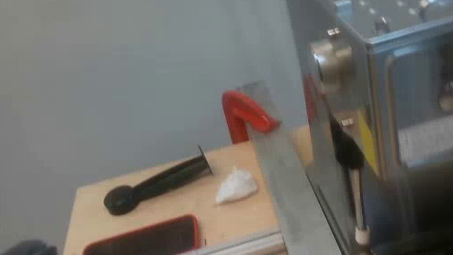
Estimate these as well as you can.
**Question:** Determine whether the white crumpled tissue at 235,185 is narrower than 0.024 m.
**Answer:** no

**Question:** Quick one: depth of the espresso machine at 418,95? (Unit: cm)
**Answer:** 32.4

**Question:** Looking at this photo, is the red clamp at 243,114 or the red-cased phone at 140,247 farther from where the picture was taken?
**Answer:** red clamp

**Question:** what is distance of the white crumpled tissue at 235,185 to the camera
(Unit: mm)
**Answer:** 731

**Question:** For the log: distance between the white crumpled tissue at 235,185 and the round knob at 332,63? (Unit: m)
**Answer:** 0.372

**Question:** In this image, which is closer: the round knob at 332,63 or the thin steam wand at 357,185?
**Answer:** round knob

